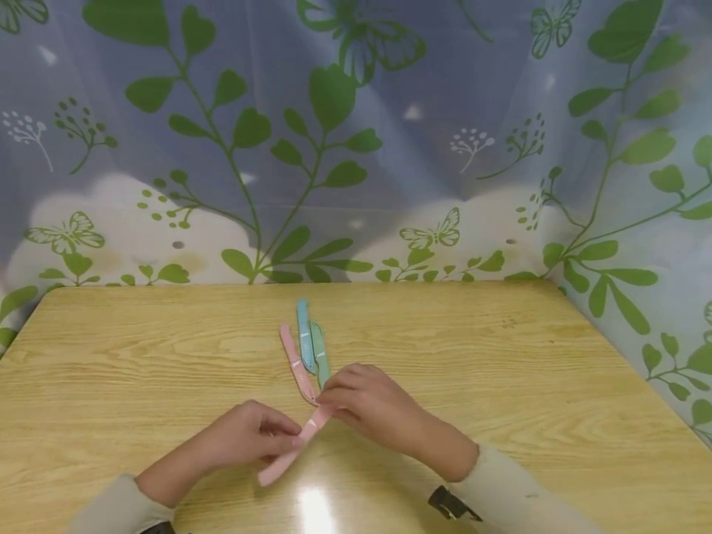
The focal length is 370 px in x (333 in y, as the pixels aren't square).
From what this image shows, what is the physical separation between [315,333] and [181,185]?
0.332m

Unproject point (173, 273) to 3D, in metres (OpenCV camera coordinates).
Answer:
(-0.334, 0.013, 0.654)

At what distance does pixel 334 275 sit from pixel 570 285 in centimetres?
47.3

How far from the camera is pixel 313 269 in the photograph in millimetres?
699

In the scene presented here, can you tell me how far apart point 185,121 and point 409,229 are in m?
0.384

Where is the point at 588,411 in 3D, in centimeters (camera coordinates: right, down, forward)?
(33.8, 23.5, 58.4)

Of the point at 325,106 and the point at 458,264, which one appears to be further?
the point at 458,264

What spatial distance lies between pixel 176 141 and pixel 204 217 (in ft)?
0.447

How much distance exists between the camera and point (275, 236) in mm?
618

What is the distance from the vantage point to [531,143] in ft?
1.789

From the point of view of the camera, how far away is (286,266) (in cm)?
67.8

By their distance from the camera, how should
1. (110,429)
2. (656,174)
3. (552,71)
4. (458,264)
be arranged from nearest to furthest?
(110,429) → (552,71) → (656,174) → (458,264)

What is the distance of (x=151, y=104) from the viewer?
430 millimetres

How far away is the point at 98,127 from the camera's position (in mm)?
445

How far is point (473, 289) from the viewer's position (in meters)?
0.791

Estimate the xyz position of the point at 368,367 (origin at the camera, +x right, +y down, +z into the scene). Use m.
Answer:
(0.014, 0.133, 0.448)

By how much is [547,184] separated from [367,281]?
1.171ft

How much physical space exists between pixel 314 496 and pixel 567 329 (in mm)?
545

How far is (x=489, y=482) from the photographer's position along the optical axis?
359 millimetres

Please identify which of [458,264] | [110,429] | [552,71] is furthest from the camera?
[458,264]

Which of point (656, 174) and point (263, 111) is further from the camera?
point (656, 174)

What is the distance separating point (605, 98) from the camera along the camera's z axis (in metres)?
0.570

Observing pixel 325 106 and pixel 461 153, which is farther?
pixel 461 153
